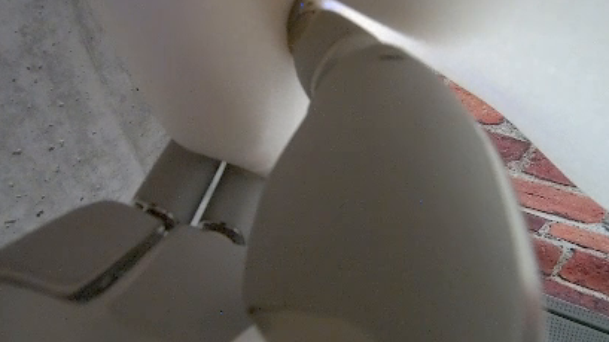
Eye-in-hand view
Query: What is the depth value of the surface at 550,231? No need to be exact. Say it as you would aloud.
Result: Five hundred eighty-four millimetres
Query: Tell me the distance from the camera to the surface at 563,208. No need to be exact. Say it as you would aloud.
Result: Five hundred thirty-four millimetres
Query: what depth is the surface at 54,142 at
No need to be exact. Say it as you would aloud.
Result: Four hundred seventy-four millimetres
Query: Which of the surface at 596,335 and the surface at 55,45 is at the greater distance from the camera?
Result: The surface at 596,335
